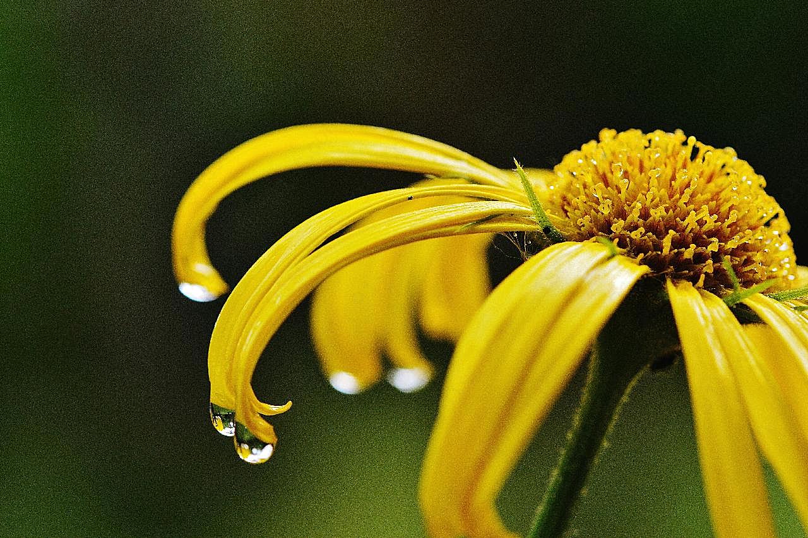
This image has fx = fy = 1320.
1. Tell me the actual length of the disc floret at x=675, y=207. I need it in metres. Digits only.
0.018
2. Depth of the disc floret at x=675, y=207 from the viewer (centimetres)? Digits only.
9.4
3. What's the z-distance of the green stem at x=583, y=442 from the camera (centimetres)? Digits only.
8.7
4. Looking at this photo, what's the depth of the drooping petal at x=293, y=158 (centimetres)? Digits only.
9.9
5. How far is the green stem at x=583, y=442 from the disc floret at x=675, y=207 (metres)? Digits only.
0.019
